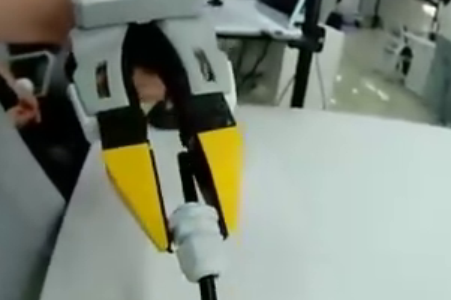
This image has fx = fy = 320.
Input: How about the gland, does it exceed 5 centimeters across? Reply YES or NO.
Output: NO
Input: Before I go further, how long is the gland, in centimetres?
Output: 3.1
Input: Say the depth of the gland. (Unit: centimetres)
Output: 12.7
